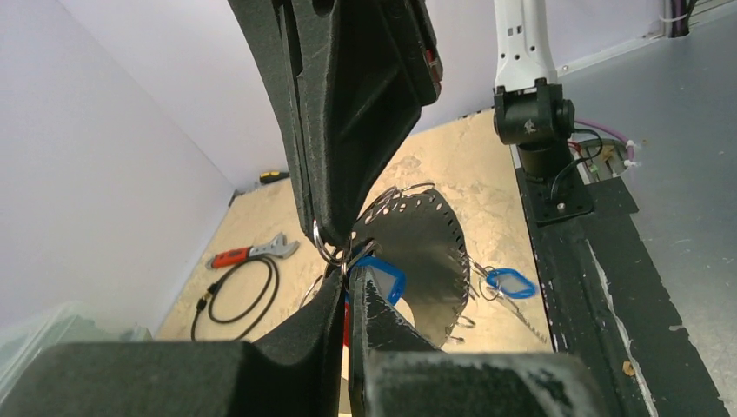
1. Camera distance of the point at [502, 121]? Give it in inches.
approx. 18.0 in
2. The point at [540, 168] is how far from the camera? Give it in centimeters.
approx. 50.7 cm
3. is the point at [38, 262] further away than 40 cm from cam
yes
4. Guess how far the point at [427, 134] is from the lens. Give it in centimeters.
approx. 78.3 cm
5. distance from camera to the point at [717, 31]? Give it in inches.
approx. 22.8 in
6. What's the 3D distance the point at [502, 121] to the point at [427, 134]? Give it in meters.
approx. 0.332 m
